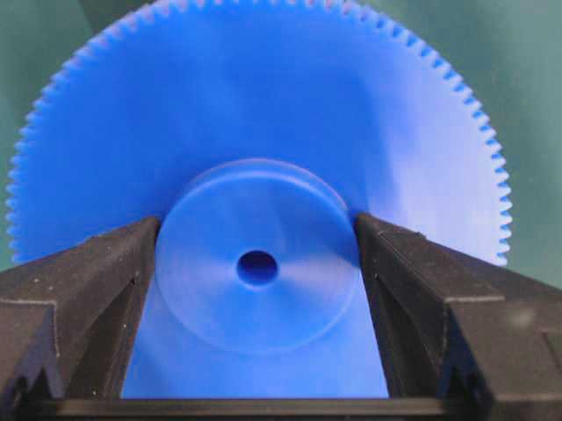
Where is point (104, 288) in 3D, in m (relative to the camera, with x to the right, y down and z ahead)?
(-0.037, 0.018, 0.124)

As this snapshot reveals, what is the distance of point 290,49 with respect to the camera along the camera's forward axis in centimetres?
15.6

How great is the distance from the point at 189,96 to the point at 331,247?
0.196 feet

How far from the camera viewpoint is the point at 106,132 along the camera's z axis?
165 millimetres

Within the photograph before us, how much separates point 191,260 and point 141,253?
16 mm

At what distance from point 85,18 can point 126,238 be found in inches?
6.48

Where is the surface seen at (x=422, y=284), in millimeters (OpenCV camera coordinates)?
(29, 15, 105)

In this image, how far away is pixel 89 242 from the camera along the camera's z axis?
0.13 metres

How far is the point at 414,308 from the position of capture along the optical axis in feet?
0.36

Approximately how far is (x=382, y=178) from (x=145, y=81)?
0.246 feet

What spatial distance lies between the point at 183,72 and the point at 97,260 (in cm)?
6.3

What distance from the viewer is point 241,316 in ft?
0.54

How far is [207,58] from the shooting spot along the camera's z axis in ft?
0.52

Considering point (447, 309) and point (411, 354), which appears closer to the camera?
point (447, 309)

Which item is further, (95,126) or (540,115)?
(540,115)

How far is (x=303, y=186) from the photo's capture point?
15.1cm

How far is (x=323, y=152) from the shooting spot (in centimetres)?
16.6

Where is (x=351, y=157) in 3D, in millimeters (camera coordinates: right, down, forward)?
(24, -15, 166)

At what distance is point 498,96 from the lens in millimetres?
228

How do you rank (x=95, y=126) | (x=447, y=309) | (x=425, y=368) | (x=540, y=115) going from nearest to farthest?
(x=447, y=309)
(x=425, y=368)
(x=95, y=126)
(x=540, y=115)

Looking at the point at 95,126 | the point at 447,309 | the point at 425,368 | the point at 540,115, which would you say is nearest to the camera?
the point at 447,309

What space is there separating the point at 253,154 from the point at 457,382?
0.309ft

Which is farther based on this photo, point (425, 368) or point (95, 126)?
point (95, 126)
